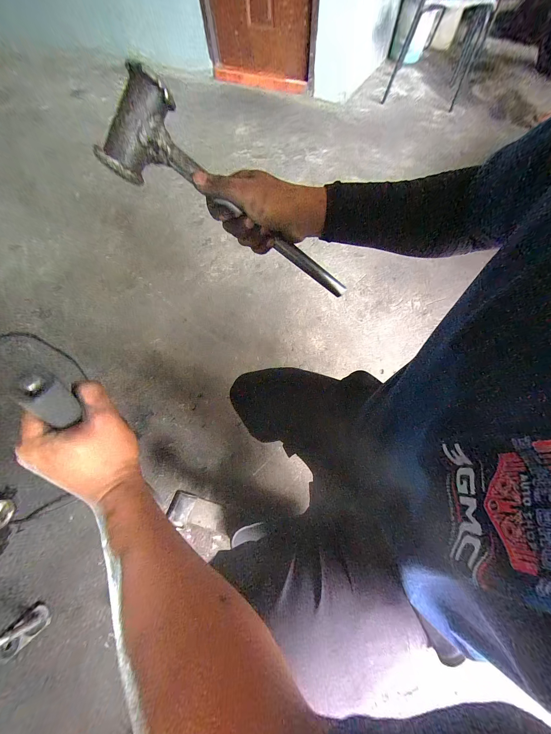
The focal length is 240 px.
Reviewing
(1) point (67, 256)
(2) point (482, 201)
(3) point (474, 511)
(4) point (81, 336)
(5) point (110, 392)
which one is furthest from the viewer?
(1) point (67, 256)

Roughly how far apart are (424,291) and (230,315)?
877mm

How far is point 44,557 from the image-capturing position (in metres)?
0.70

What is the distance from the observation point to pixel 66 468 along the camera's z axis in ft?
0.74

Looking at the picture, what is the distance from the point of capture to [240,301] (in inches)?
42.24

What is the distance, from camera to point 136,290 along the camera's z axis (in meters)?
1.10

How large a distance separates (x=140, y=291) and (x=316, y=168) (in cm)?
138.1

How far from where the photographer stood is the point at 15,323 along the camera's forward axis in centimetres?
100.1

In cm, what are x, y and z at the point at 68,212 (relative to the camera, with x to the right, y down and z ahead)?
(-99.9, -74.5, 118.0)

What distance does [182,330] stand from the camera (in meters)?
1.00

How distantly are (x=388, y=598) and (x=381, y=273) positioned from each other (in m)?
1.18

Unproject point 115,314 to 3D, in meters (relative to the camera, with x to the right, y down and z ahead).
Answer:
(-0.687, -0.228, 1.050)

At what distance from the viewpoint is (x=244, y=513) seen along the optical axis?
0.69 metres

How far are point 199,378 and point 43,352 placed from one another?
0.62 m

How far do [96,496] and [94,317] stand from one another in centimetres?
106.1

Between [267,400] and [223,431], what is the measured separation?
0.31m

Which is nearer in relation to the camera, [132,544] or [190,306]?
[132,544]

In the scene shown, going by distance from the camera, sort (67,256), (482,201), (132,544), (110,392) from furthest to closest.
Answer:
1. (67,256)
2. (110,392)
3. (482,201)
4. (132,544)

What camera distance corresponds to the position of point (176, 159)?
0.892ft

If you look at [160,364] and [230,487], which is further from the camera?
[160,364]

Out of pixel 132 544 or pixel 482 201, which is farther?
pixel 482 201

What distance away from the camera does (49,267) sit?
1.13 meters

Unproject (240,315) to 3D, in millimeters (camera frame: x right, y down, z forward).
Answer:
(-149, -222, 1046)
